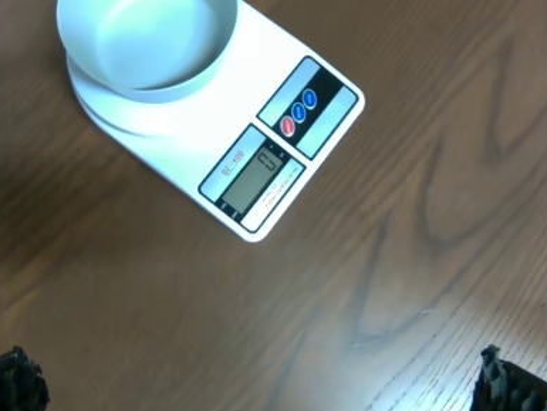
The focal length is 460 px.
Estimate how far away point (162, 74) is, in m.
0.34
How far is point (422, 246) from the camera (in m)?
0.37
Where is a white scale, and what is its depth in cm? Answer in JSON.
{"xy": [237, 142], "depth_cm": 35.4}
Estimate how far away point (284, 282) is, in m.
0.36
